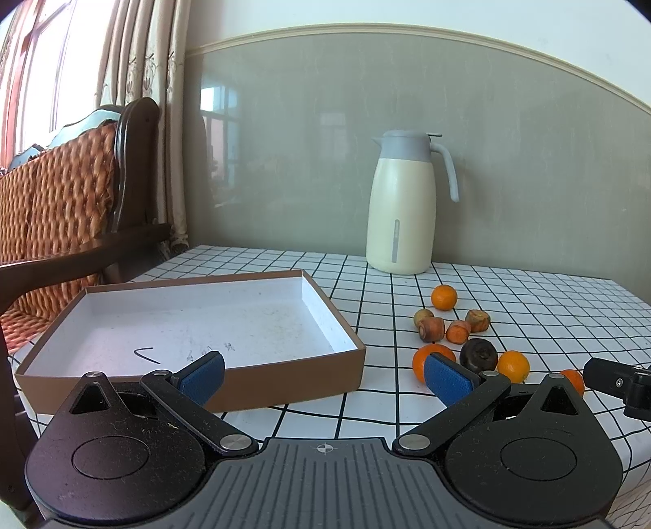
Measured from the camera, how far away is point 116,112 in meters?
0.569

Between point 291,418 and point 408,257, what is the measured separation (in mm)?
395

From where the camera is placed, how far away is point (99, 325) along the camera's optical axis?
326 millimetres

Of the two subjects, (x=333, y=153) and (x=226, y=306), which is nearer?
(x=226, y=306)

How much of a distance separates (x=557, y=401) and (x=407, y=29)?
771 millimetres

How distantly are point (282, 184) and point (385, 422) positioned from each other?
591 millimetres

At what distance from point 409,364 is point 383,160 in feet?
1.247

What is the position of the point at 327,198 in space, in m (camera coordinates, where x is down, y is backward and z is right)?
(-0.189, -0.676, 0.006)

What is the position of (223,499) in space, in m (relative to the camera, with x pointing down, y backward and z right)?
(0.039, -0.042, -0.018)

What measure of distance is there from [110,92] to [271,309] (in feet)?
2.640

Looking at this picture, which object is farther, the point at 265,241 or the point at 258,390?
the point at 265,241

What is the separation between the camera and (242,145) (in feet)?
2.192

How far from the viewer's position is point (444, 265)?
0.629 m

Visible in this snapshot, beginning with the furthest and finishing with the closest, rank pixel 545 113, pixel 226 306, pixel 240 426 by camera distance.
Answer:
1. pixel 545 113
2. pixel 226 306
3. pixel 240 426

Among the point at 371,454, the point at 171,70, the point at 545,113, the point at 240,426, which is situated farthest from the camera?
the point at 171,70

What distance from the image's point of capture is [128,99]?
1.913 ft

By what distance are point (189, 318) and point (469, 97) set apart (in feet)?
2.315

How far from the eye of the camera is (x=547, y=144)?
0.528 metres

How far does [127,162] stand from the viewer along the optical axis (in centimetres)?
55.4

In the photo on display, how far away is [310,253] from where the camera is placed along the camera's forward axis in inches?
26.60

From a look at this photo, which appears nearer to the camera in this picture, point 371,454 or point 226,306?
point 371,454

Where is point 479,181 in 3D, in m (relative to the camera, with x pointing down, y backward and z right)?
(-0.225, -0.598, 0.347)

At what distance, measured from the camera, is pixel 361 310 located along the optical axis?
16.60 inches
